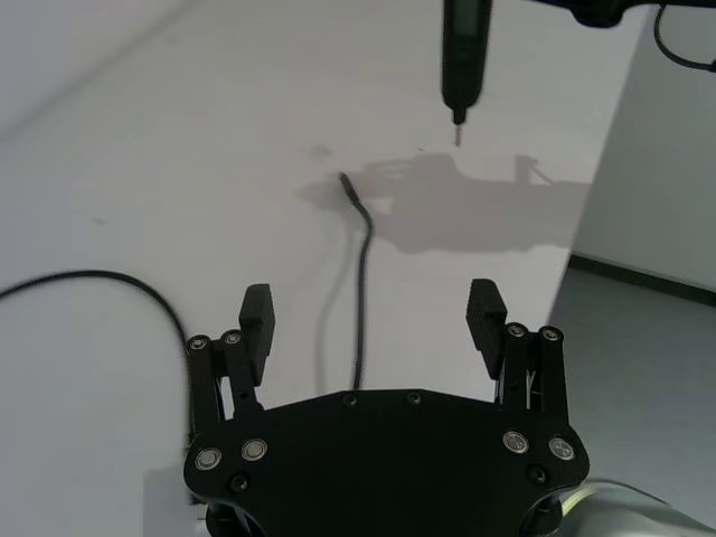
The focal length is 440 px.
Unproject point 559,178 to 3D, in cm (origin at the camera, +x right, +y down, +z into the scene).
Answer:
(15.3, -7.3, 33.5)

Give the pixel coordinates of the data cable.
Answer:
(364, 269)

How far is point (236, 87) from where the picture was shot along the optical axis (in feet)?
1.440

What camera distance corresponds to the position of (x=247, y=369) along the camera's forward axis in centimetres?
13.8

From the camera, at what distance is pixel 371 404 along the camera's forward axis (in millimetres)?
111

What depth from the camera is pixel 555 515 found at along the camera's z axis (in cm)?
9.5

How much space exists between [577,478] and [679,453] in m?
1.110

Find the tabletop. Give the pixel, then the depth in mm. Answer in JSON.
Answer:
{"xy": [168, 168], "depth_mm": 374}

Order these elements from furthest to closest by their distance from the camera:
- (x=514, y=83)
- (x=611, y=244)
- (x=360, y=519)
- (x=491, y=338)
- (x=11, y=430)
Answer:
(x=611, y=244), (x=514, y=83), (x=11, y=430), (x=491, y=338), (x=360, y=519)

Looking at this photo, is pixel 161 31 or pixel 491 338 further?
pixel 161 31

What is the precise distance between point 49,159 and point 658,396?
47.51 inches

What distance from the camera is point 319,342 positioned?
0.879ft

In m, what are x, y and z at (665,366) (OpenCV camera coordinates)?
(0.731, 0.221, 1.041)

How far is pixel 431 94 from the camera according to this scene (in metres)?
0.408

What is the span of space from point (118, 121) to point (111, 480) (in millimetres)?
335

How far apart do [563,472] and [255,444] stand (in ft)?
0.224

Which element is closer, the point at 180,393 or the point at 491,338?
the point at 491,338

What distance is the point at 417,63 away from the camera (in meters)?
0.439

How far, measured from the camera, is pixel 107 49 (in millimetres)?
500
